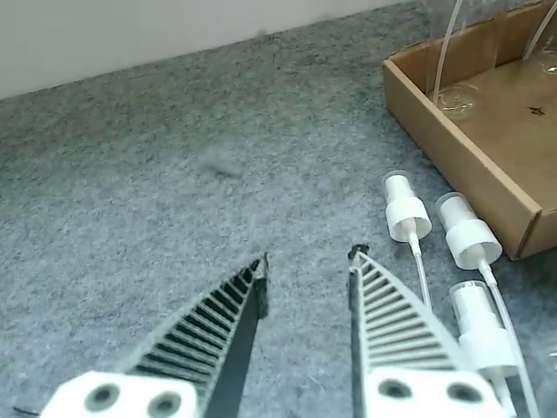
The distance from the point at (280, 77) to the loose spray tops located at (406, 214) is 19.8cm.
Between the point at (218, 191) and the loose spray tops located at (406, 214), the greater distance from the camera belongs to the point at (218, 191).
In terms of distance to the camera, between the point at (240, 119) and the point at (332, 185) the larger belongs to the point at (240, 119).
